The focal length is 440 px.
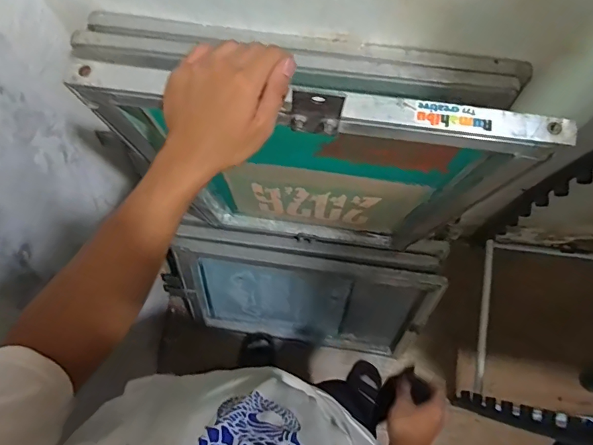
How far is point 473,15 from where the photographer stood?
1.896ft

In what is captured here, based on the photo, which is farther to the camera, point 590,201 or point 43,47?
point 590,201

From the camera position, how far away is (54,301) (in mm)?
381

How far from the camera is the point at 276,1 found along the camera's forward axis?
1.985ft

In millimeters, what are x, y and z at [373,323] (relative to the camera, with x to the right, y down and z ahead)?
(258, 337, 1459)

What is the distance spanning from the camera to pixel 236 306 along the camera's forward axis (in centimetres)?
131.1

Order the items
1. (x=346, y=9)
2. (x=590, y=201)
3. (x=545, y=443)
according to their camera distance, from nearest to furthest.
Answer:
(x=346, y=9) → (x=590, y=201) → (x=545, y=443)

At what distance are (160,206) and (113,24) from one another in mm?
454

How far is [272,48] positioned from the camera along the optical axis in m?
0.379

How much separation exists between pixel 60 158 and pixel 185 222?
0.389 metres

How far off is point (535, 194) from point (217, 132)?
0.918 meters

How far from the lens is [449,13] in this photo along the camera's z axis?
58.0 cm

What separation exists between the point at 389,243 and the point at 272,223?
279 mm

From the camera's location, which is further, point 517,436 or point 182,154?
point 517,436

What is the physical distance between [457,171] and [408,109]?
0.197m

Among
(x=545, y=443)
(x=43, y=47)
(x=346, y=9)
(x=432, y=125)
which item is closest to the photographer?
(x=432, y=125)

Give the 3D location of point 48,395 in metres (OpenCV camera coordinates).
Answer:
(-0.201, 0.140, 0.353)

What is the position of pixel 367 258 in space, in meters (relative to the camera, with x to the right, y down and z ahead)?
(0.175, 0.089, 1.068)

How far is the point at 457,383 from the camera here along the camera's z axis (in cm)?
136.6

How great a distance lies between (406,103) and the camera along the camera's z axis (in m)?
0.394

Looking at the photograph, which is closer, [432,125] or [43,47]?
[432,125]

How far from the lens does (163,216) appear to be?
1.259ft

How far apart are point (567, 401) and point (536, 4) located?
1329 mm
